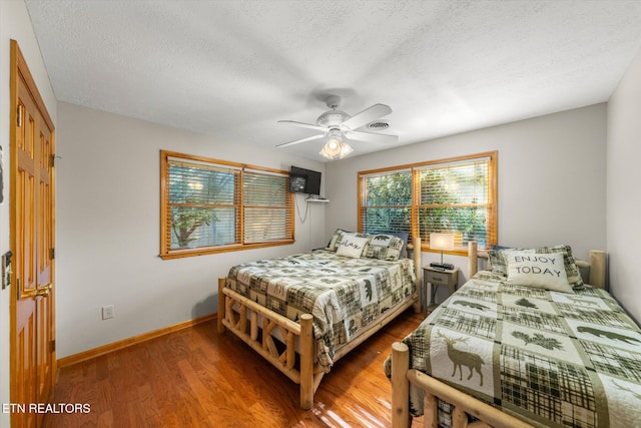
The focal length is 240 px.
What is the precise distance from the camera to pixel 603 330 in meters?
1.37

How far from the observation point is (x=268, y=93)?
2076 mm

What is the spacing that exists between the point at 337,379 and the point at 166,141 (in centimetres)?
304

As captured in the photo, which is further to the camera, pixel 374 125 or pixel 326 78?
pixel 374 125

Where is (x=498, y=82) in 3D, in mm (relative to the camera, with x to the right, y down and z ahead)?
(1402, -1034, 1907)

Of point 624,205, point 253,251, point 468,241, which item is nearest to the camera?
point 624,205

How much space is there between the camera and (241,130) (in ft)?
9.87

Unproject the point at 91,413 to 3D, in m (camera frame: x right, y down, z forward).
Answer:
(-1.57, 1.37, 1.66)

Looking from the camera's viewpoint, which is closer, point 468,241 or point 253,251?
point 468,241

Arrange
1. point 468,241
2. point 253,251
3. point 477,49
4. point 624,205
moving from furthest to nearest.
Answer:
1. point 253,251
2. point 468,241
3. point 624,205
4. point 477,49

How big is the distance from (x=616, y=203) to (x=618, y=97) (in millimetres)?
858

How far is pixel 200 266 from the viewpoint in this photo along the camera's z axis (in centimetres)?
309

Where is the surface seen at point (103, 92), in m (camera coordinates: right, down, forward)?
(-1.85, -1.03, 2.06)

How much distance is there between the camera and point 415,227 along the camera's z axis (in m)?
3.51

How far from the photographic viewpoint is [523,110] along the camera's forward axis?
243cm

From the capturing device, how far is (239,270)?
260 centimetres

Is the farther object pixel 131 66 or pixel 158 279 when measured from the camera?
pixel 158 279

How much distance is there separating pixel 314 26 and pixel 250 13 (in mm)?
344

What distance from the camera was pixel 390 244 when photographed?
3.28 meters

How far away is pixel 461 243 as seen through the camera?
3105 mm

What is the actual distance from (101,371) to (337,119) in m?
3.00

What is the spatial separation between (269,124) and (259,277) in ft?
5.60

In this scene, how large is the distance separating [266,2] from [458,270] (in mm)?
3239
